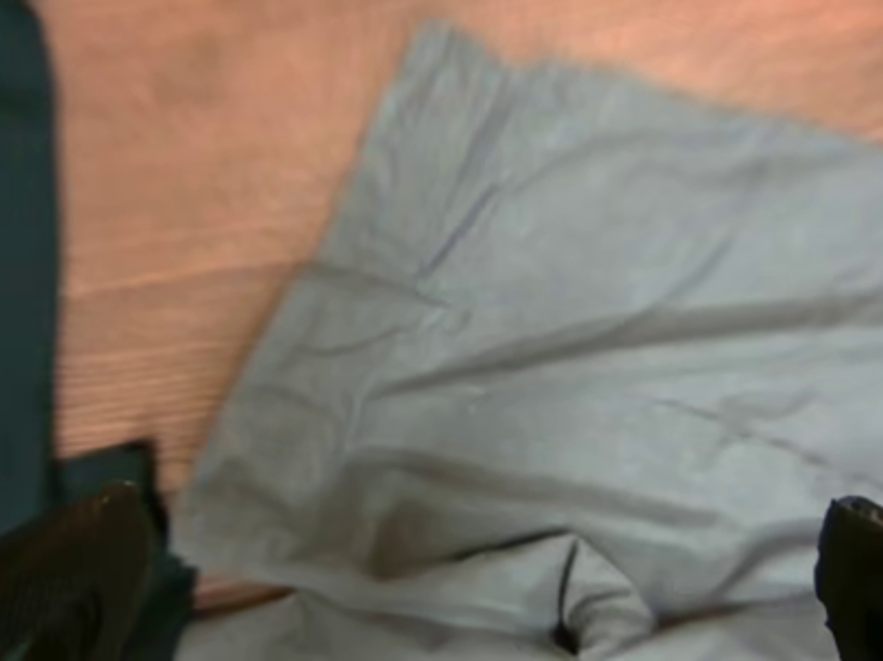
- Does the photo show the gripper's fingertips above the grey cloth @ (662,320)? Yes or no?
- No.
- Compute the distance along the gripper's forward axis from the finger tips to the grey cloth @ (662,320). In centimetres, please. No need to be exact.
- 23 centimetres or so.
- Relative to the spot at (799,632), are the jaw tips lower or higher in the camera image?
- The jaw tips are higher in the camera image.
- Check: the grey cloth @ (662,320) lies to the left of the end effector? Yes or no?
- no
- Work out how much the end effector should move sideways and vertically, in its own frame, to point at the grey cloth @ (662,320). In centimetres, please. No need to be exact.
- Shift 9 centimetres right and 10 centimetres down.
